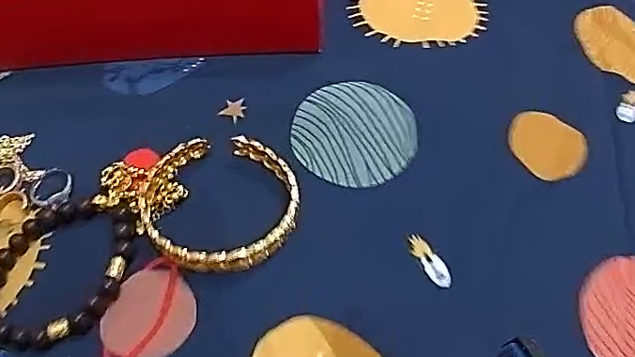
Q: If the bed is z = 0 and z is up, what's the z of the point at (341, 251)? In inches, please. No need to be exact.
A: Its height is 0 in.
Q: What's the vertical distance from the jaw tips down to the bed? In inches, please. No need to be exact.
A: The tips are 2 in up.
